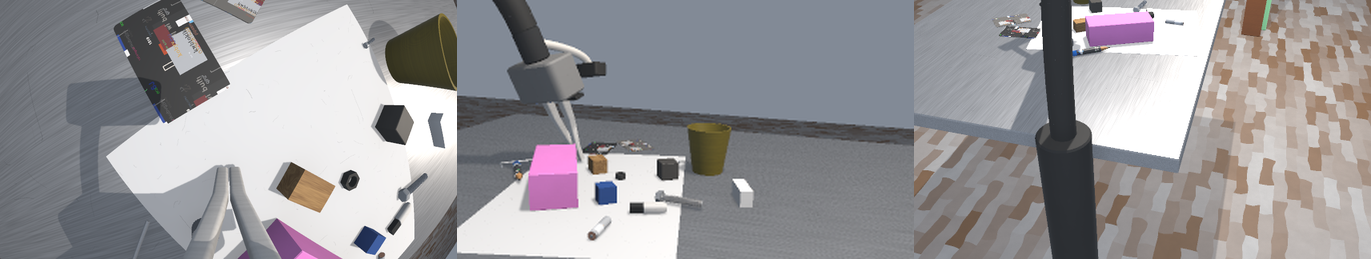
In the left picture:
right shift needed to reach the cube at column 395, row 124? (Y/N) Y
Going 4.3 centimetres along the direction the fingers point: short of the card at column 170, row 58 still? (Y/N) N
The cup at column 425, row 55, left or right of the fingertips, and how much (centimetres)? Close to 17.0 centimetres right.
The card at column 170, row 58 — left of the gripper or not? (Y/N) Y
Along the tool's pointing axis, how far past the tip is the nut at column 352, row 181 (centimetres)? About 1.0 centimetres along the axis.
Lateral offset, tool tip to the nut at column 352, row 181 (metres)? 0.118 metres right or so.
